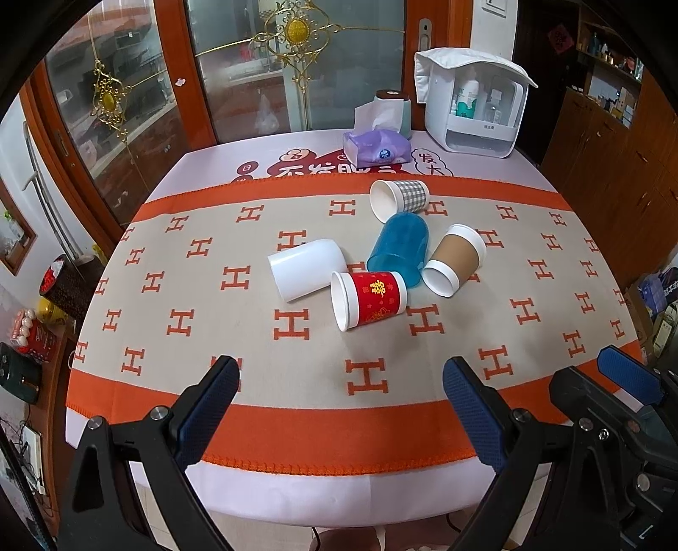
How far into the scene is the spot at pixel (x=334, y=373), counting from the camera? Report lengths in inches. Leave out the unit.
11.6
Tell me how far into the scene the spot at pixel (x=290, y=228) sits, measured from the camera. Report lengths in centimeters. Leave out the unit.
43.3
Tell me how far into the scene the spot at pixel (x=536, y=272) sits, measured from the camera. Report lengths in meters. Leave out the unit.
0.364
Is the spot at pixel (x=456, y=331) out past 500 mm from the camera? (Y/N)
N.
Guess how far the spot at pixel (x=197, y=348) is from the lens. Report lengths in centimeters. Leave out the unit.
31.4
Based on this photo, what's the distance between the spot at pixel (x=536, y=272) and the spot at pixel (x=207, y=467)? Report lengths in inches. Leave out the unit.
22.7
